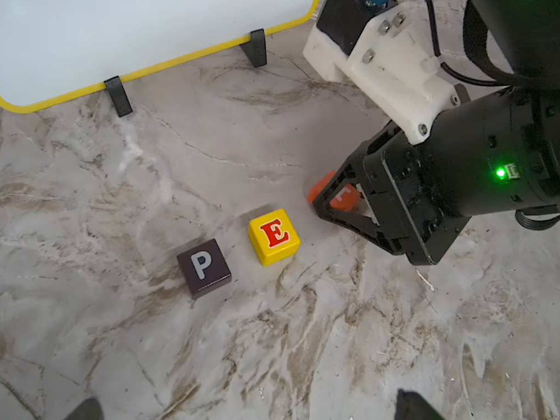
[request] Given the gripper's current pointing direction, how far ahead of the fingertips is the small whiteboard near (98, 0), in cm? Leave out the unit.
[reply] 25.8
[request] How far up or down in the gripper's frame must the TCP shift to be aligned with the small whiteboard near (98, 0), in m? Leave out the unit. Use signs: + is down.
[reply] -0.087
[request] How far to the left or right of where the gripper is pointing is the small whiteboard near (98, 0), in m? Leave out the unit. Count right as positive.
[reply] -0.119
